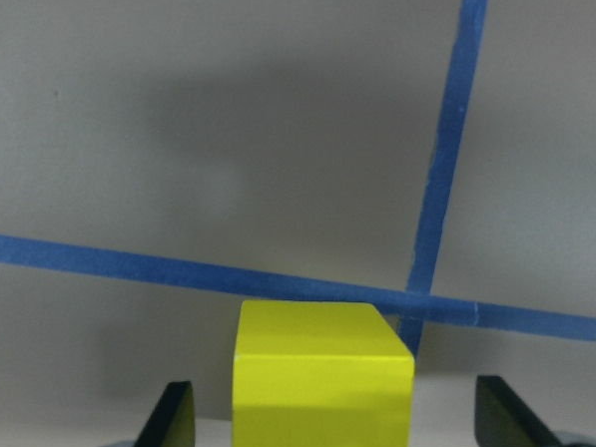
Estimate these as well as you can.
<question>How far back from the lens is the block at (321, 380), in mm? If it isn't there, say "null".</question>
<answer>It's 122 mm away.</answer>
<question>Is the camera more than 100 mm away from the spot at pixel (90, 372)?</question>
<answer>Yes</answer>
